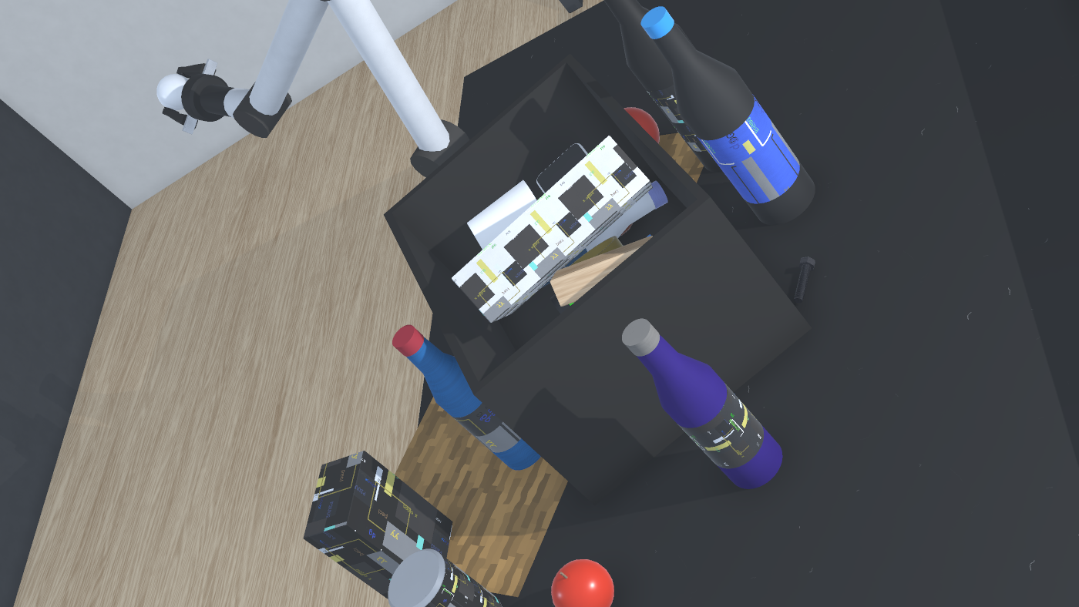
<question>Find the depth of the box at (552, 231).</question>
<answer>1.32 meters.</answer>
<question>Report the depth value at the ball at (171, 91).</question>
<answer>2.04 meters.</answer>
<question>Depth of the surface at (743, 130) from the viewer?</question>
<answer>1.42 meters.</answer>
<question>Looking at this photo, what's the depth of the surface at (169, 243)?</question>
<answer>4.83 meters.</answer>
